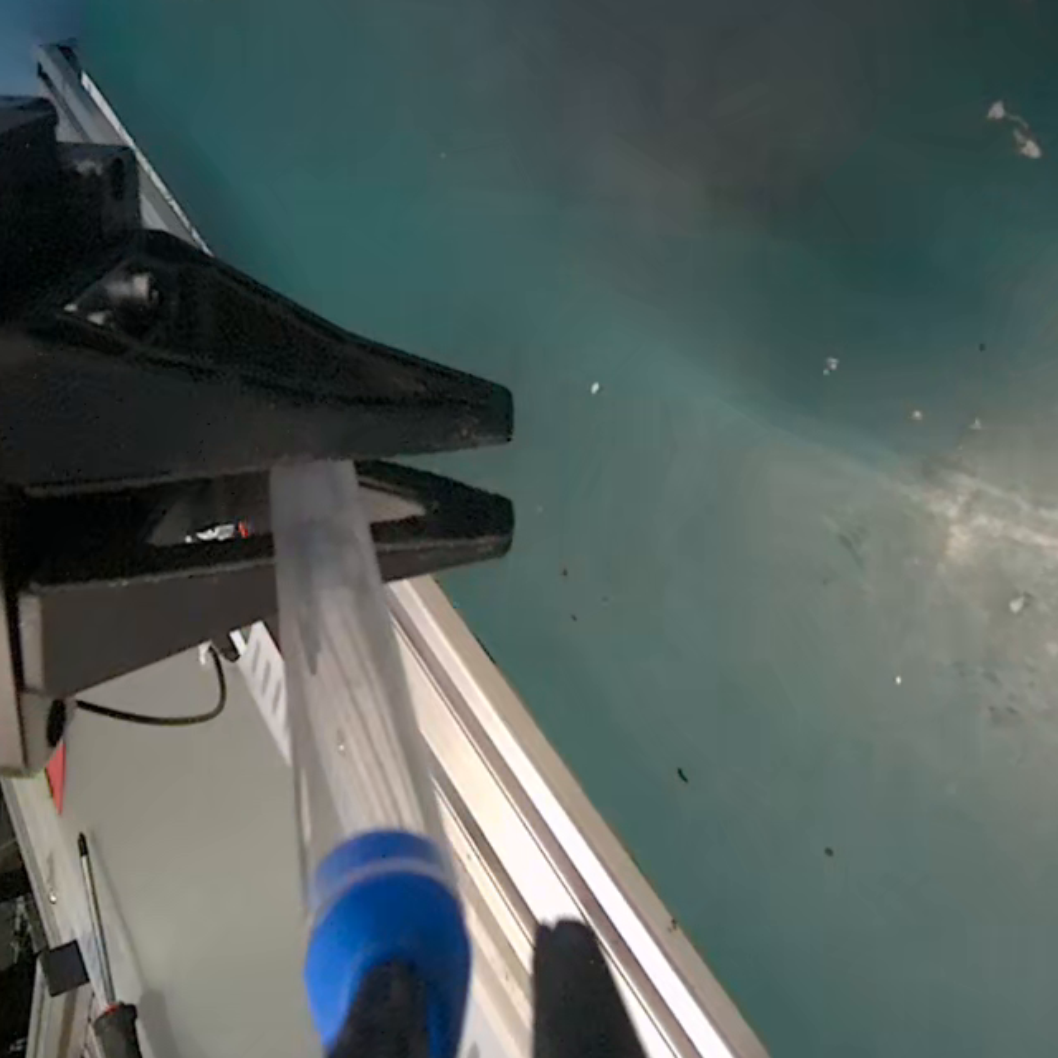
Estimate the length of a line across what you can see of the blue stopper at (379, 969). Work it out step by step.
True size ≈ 1.4 cm
Opposite edges: (304, 965), (471, 976)
Size in pixels = √((471 - 304)² + (976 - 965)²) = 167 px
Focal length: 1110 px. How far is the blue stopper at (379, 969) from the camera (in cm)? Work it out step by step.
Distance = focal length · true size / size in pixels = 1110 · 1.4 / 167 = 9.3 cm
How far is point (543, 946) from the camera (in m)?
0.096
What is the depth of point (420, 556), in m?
0.182
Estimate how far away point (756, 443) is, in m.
0.251
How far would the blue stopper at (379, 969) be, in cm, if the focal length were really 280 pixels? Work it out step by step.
Distance = focal length · true size / size in pixels = 280 · 1.4 / 167 = 2.3 cm
